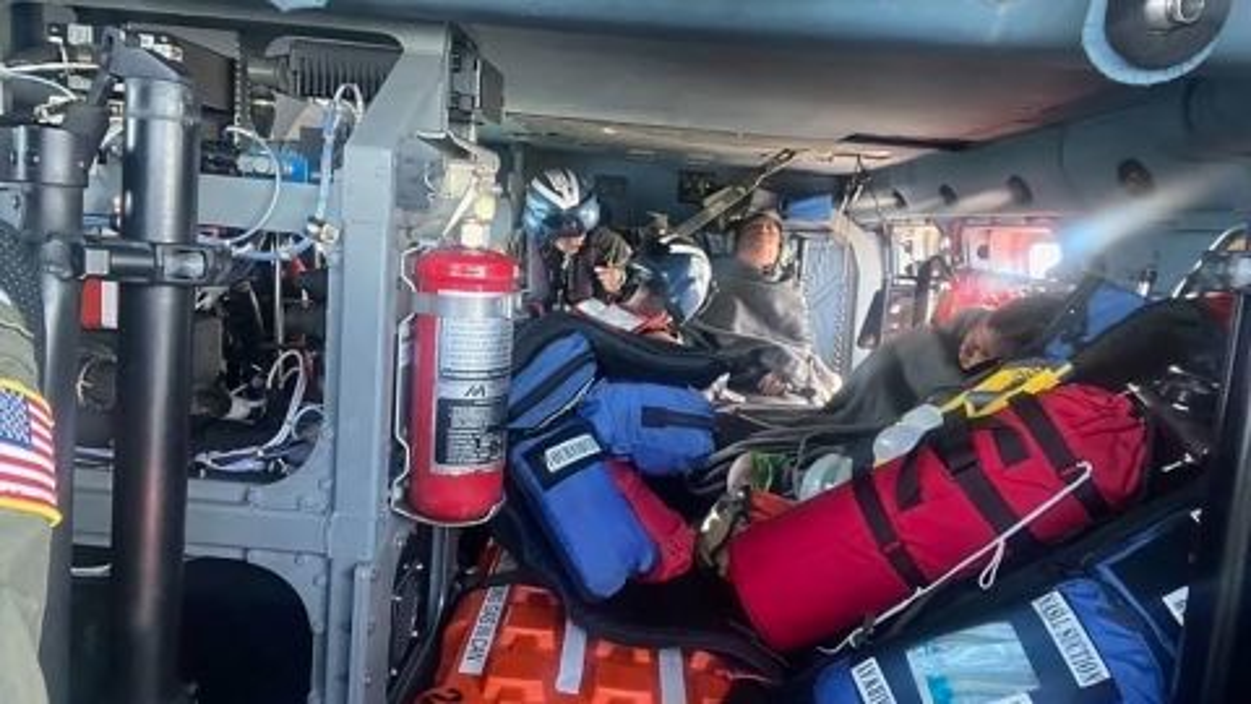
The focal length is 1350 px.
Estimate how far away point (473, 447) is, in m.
1.707
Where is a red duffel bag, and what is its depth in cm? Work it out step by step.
Pixel: (939, 512)
Opposite edges: (741, 601), (1142, 423)
Size in pixels = √((1142 - 741)² + (601 - 423)²) = 439 px
Real size ≈ 59.4 cm
Distance = focal length × real size / size in pixels = 1350 × 59.4 / 439 = 182.7 cm
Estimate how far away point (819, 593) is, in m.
1.874
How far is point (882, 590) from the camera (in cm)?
184.8
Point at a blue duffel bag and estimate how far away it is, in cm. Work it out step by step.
Pixel: (582, 507)
Opposite edges: (540, 434), (624, 585)
Size in pixels = √((624 - 540)² + (585 - 434)²) = 173 px
Real size ≈ 25.7 cm
Distance = focal length × real size / size in pixels = 1350 × 25.7 / 173 = 200.5 cm
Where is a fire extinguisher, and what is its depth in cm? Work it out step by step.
Pixel: (460, 381)
Opposite edges: (452, 522), (467, 249)
Size in pixels = √((467 - 452)² + (522 - 249)²) = 273 px
Real size ≈ 34.3 cm
Distance = focal length × real size / size in pixels = 1350 × 34.3 / 273 = 169.6 cm
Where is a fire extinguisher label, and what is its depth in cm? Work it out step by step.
Pixel: (473, 395)
Opposite edges: (462, 473), (478, 319)
Size in pixels = √((478 - 462)² + (473 - 319)²) = 155 px
Real size ≈ 19.4 cm
Distance = focal length × real size / size in pixels = 1350 × 19.4 / 155 = 169.0 cm
